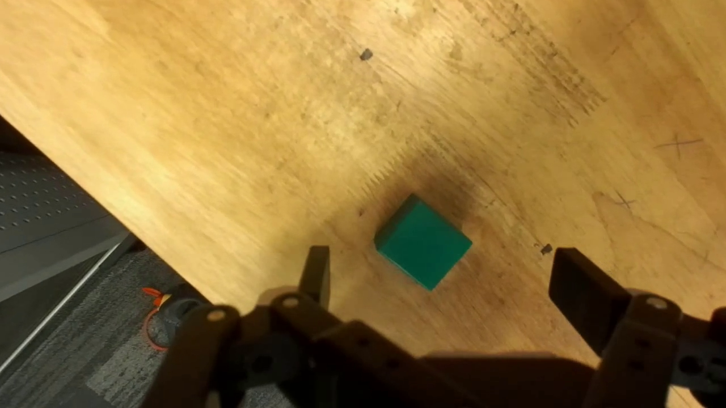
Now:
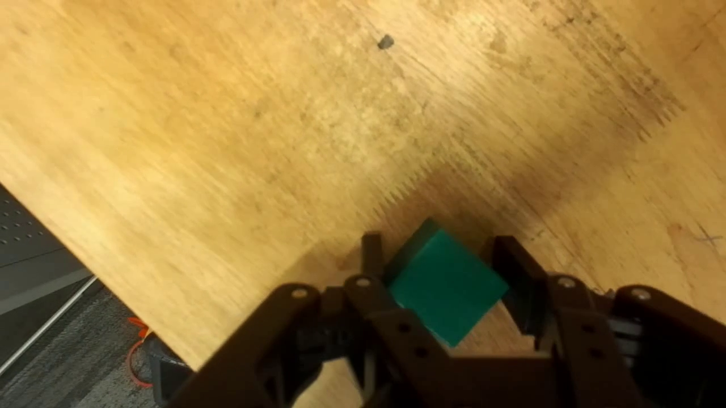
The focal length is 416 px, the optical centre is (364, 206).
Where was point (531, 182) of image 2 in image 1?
[484, 162]
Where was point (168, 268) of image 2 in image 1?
[203, 238]
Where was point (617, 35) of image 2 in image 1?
[551, 43]
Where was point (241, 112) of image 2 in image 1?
[254, 114]
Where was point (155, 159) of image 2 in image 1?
[188, 153]
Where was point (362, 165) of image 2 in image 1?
[351, 153]
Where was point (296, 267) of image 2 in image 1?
[302, 234]
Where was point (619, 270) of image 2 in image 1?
[554, 229]
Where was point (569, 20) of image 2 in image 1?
[512, 32]
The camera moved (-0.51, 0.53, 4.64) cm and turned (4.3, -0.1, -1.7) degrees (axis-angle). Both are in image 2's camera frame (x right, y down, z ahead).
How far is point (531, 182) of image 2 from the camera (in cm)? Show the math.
In image 1: (484, 162)
Lens distortion: small
Without the rotation = (484, 162) rotated by (-4.3, 0.1, 1.7) degrees = (485, 197)
Disparity in x = 485 - 531 = -46 px
Pixels from centre = 485 - 364 = 121 px
Depth = (focal length * move right - pixels from centre * move ahead) / disparity = (416 * (-0.51) - 121 * 4.64) / (-46) = (-212.16 - 561.44) / (-46) = -773.6 / (-46) = 16.8 cm
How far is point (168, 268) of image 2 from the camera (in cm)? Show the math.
In image 1: (203, 238)
Lens distortion: small
Without the rotation = (203, 238) rotated by (-4.3, 0.1, 1.7) degrees = (201, 265)
Disparity in x = 201 - 168 = 33 px
Pixels from centre = 201 - 364 = -163 px
Depth = (focal length * move right - pixels from centre * move ahead) / disparity = (416 * (-0.51) - (-163) * 4.64) / 33 = (-212.16 - (-756.32)) / 33 = 544.16 / 33 = 16.5 cm
